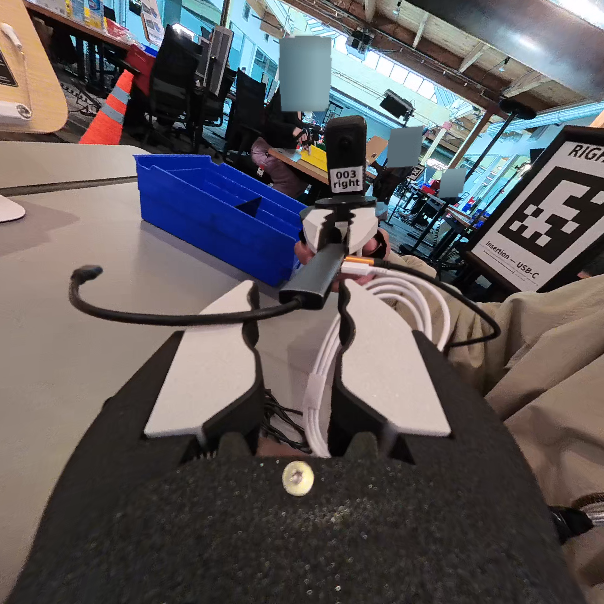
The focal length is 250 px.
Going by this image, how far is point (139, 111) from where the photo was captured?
2528 millimetres

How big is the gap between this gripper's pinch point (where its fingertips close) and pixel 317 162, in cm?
192.8

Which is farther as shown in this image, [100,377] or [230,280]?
[230,280]

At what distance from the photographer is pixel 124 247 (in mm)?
372

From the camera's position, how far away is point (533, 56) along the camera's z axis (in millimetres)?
2854

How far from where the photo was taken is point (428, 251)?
4.21 m

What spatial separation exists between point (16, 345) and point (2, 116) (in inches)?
9.13

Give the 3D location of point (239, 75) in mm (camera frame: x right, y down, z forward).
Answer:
(-479, -1729, 1936)

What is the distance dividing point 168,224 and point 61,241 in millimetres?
145

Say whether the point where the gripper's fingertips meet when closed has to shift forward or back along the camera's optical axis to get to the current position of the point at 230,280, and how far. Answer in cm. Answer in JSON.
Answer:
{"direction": "forward", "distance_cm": 27.1}

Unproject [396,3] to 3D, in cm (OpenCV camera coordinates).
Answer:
(168.3, -528.8, 449.5)

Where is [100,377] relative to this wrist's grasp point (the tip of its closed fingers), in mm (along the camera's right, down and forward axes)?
(-179, 78, 83)

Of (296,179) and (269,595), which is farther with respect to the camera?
(296,179)

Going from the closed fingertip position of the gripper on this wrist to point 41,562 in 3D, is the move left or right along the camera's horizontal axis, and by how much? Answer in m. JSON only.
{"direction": "left", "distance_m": 0.042}

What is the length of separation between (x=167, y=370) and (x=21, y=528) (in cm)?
18.2

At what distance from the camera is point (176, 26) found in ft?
10.22

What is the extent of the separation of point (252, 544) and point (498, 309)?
0.49 m

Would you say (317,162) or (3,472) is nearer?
(3,472)

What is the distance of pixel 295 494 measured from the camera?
0.05 metres

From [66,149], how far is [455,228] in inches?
136.14

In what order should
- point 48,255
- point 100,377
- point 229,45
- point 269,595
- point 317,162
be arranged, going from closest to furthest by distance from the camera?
point 269,595 → point 100,377 → point 48,255 → point 229,45 → point 317,162

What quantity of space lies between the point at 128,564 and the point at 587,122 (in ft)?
20.47

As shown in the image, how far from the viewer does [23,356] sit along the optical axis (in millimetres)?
215

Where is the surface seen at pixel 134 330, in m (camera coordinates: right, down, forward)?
(-0.182, 0.031, 0.275)

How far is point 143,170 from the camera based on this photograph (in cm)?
38.8

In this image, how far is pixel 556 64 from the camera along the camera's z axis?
9.304ft

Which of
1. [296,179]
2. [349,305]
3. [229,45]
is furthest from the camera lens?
[296,179]
